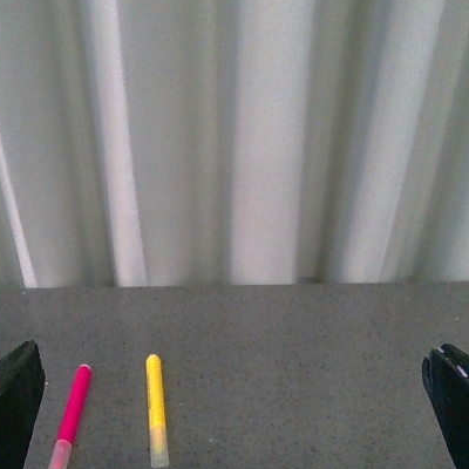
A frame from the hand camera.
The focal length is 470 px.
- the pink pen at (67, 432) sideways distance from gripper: 5 inches to the left
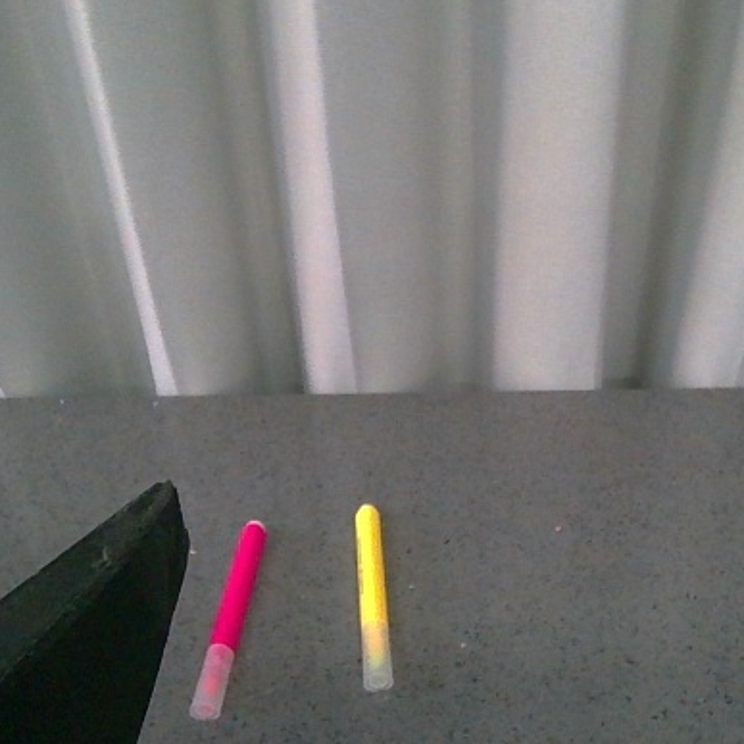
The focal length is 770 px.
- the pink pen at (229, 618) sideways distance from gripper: 5 inches to the left
